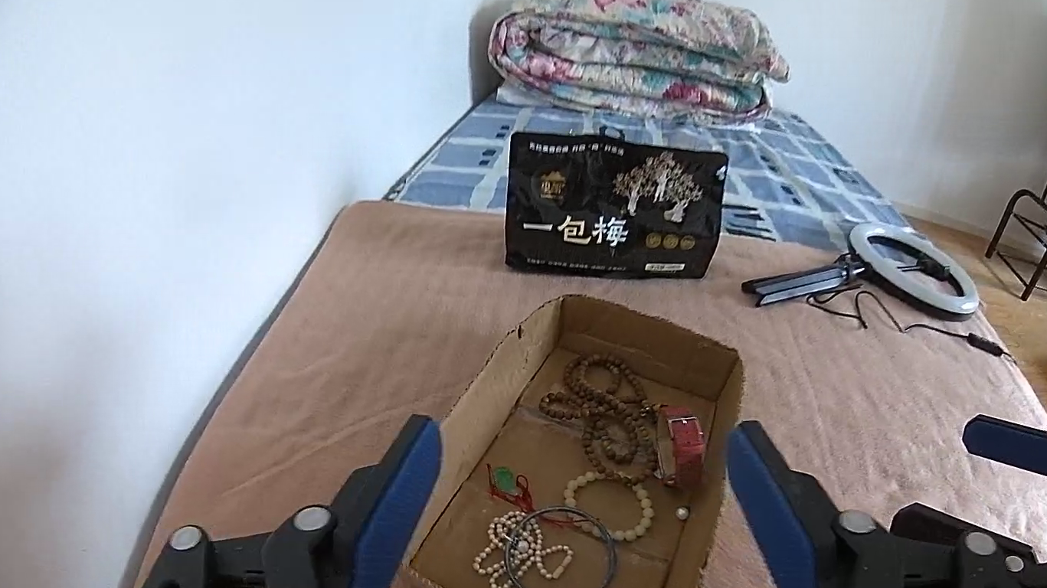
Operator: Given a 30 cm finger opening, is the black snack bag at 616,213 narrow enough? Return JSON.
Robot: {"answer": true}
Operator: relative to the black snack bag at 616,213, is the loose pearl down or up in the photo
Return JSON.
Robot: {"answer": "down"}
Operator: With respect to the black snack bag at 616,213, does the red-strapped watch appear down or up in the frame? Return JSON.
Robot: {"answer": "down"}
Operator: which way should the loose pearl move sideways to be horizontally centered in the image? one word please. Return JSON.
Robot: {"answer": "left"}
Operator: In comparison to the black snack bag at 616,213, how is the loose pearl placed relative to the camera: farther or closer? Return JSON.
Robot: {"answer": "closer"}
